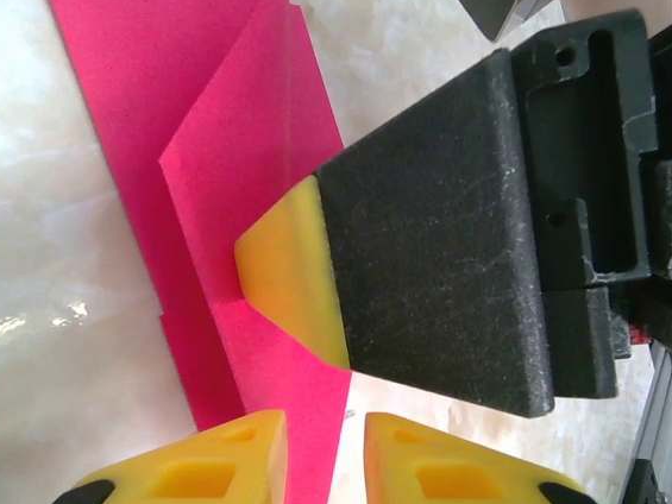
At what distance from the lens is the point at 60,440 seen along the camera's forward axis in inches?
3.98

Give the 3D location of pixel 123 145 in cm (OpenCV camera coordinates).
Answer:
(-5.6, -2.8, 12.2)

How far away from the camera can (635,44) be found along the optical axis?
0.215ft

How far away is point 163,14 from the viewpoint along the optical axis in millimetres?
137

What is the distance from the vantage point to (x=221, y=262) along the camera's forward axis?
13.0 centimetres

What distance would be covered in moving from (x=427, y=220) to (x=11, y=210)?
0.09 meters

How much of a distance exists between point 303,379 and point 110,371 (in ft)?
0.18

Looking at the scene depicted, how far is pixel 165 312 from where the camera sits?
0.404 feet

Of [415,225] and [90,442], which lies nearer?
[415,225]

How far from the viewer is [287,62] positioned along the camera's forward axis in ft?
0.56

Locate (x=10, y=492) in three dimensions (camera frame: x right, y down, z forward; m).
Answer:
(-0.068, 0.050, 0.093)

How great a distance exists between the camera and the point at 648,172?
6.9cm

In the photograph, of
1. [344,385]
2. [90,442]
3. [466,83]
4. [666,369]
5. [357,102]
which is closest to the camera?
[466,83]

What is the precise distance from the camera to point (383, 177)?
73 mm

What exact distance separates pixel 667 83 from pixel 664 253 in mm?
25

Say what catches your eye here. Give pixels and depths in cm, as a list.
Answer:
- pink sheet (247, 128): 15.1 cm

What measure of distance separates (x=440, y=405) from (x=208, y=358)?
0.12 meters

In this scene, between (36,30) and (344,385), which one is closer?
(36,30)
